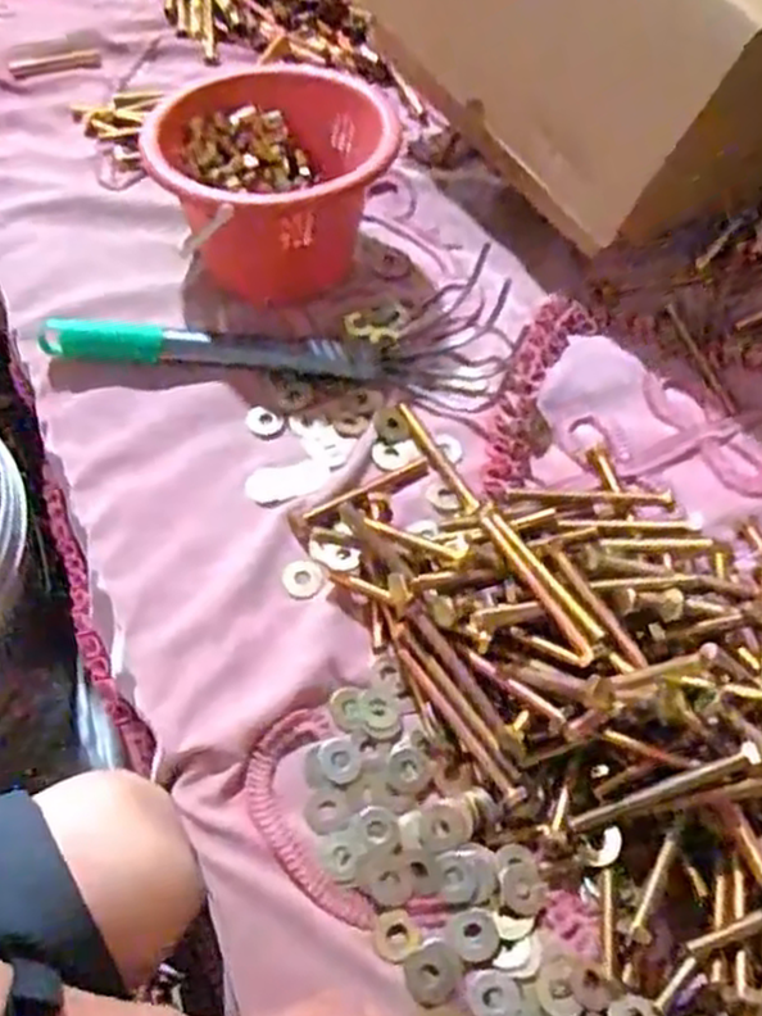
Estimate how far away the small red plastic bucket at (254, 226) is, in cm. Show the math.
Endpoints: (139, 148), (400, 148)
Actual size ≈ 19.5 cm
Size in the image = 400 − 139 = 261 px
Focal length ≈ 920 px
Distance from the camera = focal length × actual size ÷ size in the image = 920 × 19.5 ÷ 261 = 68.7 cm
